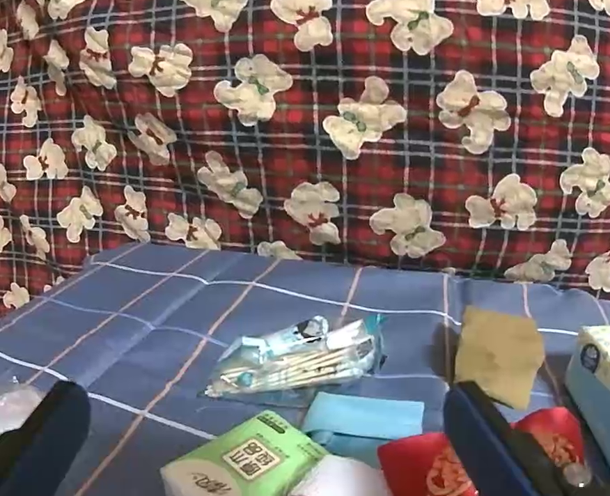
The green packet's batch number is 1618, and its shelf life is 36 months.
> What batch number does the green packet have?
Batch number 1618
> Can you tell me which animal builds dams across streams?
The beaver
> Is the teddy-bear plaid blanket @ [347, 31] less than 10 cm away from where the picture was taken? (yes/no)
No.
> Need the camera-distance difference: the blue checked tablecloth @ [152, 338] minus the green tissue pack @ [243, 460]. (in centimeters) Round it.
Approx. 13 cm.
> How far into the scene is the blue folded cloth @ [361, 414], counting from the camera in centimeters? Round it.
Approx. 22 cm.
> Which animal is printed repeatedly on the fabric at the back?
Bear
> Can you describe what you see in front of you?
I see several small household items and packets on a blue cloth with crossing lines, with a patterned fabric hanging behind them and my dark gripper fingers at the lower edges.
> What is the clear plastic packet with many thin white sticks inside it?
It looks like a pack of cotton swabs.
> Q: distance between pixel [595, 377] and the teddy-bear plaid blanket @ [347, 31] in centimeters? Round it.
Approx. 34 cm.
